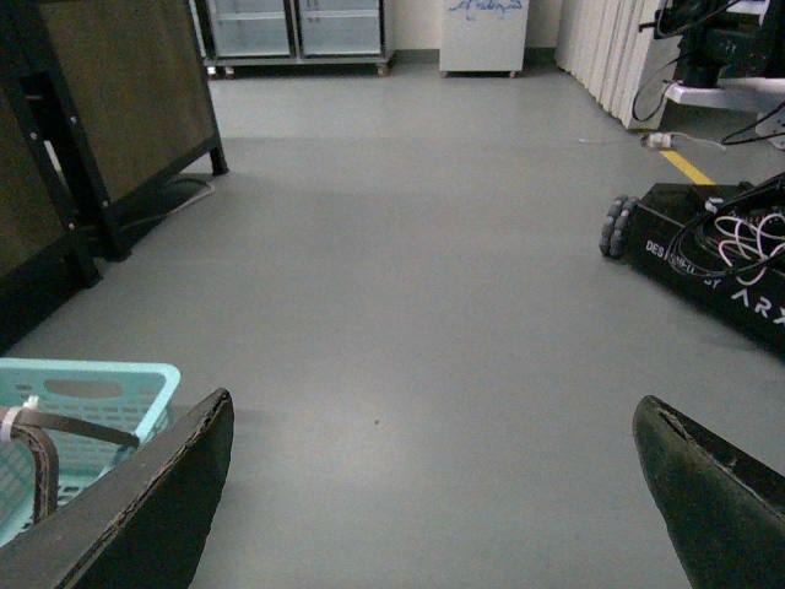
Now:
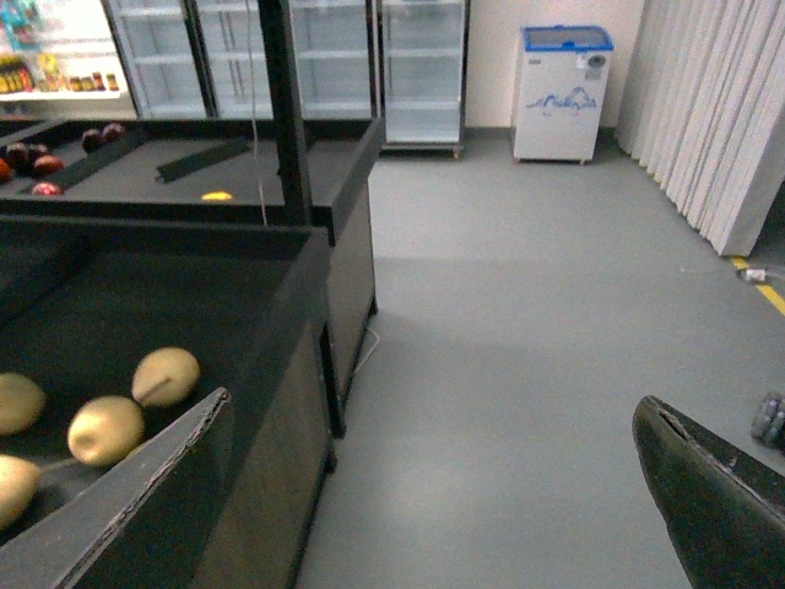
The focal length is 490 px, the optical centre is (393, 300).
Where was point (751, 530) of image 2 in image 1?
on the gripper
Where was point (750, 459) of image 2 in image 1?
on the gripper
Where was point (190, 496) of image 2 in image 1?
on the gripper
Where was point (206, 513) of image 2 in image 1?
on the gripper
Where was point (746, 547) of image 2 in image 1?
on the gripper
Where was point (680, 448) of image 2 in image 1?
on the gripper
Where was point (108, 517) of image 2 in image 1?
on the gripper
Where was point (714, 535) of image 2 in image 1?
on the gripper
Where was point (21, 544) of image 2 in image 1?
on the gripper
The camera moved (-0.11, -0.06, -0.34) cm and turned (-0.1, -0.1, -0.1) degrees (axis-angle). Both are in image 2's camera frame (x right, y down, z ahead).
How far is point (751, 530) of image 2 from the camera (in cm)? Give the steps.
Match in image 1: it moves with the camera, so can't triangulate
Depth by eye ≈ 7.1 cm
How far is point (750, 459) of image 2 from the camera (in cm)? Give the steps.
Match in image 1: it moves with the camera, so can't triangulate
Depth by eye ≈ 7.8 cm
